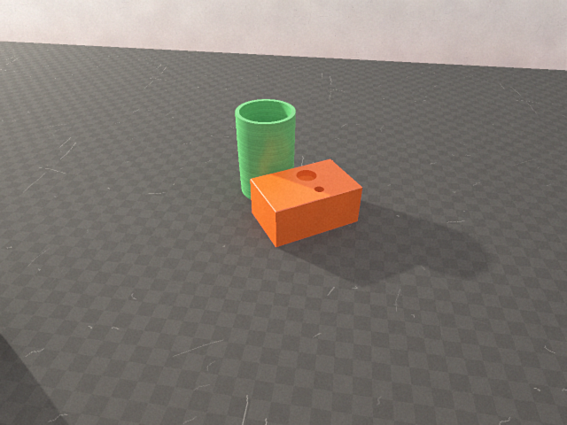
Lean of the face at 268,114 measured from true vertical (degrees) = 0
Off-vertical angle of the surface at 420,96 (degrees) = 90
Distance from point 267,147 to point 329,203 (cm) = 6.6
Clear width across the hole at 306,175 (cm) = 1.6
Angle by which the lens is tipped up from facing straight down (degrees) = 52
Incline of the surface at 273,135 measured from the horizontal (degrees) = 90
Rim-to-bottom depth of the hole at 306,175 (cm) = 0.5
